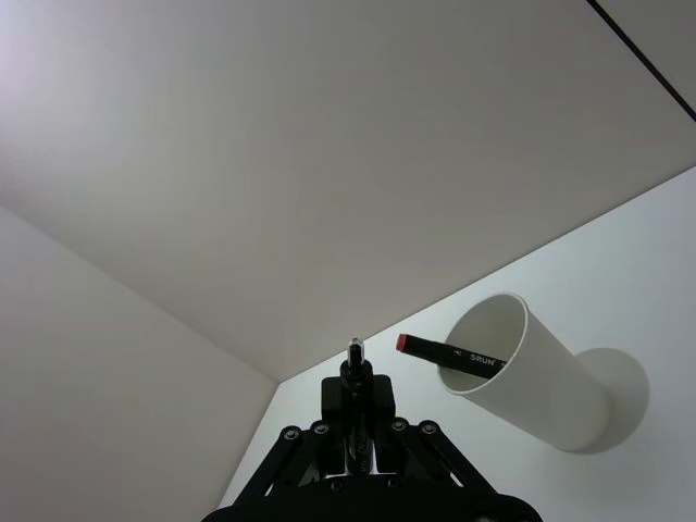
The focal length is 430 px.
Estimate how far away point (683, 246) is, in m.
0.369
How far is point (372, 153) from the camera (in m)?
0.519
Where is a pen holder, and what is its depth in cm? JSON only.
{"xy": [545, 392], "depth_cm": 29.4}
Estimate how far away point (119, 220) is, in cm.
77.6
